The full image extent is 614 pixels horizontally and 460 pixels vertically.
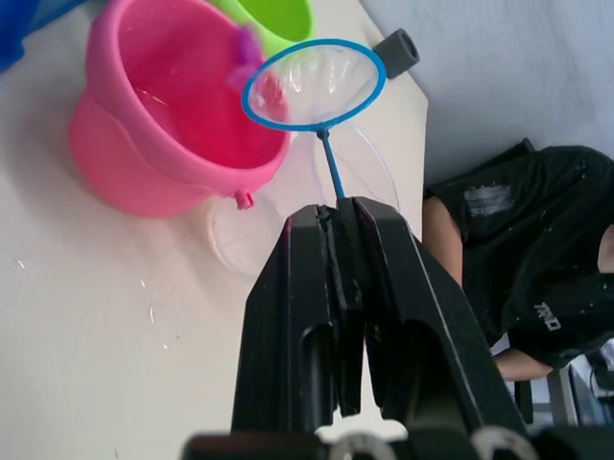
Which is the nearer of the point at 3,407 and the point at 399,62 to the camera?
the point at 3,407

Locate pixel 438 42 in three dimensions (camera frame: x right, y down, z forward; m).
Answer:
(0.251, -0.354, 0.712)

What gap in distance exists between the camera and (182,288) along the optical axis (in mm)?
242

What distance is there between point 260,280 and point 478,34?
0.80 m

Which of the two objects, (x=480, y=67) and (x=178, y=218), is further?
(x=480, y=67)

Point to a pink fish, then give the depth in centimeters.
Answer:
(247, 46), 20.4 centimeters

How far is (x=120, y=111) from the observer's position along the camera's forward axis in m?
0.16

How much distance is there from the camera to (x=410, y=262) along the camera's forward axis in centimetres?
6.5

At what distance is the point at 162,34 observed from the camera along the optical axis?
0.670 feet

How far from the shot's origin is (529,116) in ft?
2.62

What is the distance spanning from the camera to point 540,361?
853 millimetres

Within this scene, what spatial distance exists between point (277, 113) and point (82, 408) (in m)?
0.18

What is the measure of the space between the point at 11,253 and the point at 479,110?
84.9 centimetres

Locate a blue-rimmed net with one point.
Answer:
(314, 85)

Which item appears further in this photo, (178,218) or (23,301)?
(178,218)

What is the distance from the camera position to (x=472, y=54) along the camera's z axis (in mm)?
720

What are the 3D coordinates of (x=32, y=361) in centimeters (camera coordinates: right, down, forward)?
(-12.8, 6.3, 17.2)

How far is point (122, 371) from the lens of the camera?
19.9 cm

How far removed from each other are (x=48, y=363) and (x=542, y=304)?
92.4 centimetres
